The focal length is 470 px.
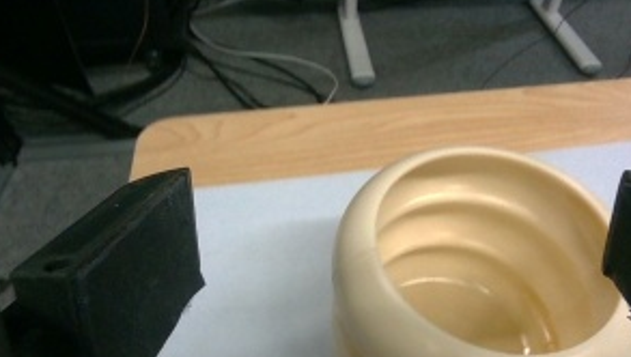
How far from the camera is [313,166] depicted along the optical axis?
1.101ft

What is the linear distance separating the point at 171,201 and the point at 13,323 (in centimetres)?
3.0

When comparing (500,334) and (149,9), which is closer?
(500,334)

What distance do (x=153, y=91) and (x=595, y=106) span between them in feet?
4.191

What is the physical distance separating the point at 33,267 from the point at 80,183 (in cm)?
120.3

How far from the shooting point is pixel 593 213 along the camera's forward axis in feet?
0.502

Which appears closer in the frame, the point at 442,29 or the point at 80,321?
the point at 80,321

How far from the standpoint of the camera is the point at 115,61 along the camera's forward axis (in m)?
1.359

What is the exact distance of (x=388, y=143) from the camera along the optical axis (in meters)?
0.349

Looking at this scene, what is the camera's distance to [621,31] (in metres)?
1.604

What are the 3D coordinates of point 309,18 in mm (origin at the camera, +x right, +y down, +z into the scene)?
(-20, -579, 1693)

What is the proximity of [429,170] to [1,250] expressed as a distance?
1.113 m

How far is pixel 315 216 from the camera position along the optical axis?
27.9cm

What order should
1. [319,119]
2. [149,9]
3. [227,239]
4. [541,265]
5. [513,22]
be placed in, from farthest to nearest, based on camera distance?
[513,22], [149,9], [319,119], [227,239], [541,265]

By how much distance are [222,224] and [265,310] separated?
0.062 meters

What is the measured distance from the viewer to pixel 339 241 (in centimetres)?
15.5

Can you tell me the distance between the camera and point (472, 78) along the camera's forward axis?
55.94 inches

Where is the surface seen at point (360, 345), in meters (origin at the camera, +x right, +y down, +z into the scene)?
(0.014, 0.050, 0.141)

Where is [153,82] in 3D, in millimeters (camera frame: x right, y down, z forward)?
(-467, -280, 1406)

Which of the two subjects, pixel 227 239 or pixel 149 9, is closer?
pixel 227 239

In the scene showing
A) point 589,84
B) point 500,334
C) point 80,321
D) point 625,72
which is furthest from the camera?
point 625,72

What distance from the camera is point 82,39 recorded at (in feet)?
4.236

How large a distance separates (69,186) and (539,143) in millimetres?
1099
